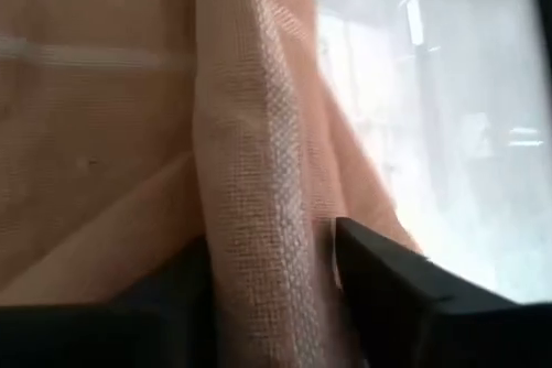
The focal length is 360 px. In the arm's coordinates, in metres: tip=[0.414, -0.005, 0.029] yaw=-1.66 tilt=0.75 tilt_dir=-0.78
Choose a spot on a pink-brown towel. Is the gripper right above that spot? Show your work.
Pink-brown towel: pixel (270, 269)
Spot straight below the gripper: (288, 232)
Gap right in the image ~ -0.022 m
Gap up in the image ~ -0.009 m
Image right, in the arm's axes = (cos(yaw), sin(yaw)) = (cos(-1.66), sin(-1.66)) = (-0.089, -0.996)
Image up, in the arm's axes = (-sin(yaw), cos(yaw)) = (0.996, -0.089)
Move = gap right * image right + gap up * image up = -0.022 * (-0.089, -0.996) + (-0.009) * (0.996, -0.089) = (-0.007, 0.023) m
Target = tip + move = (0.414, -0.005) + (-0.007, 0.023) = (0.407, 0.018) m
Length of the move = sqrt((-0.007)**2 + 0.023**2) = 0.024 m
Lined up (within 0.02 m)? 0.024 >= 0.02, so no
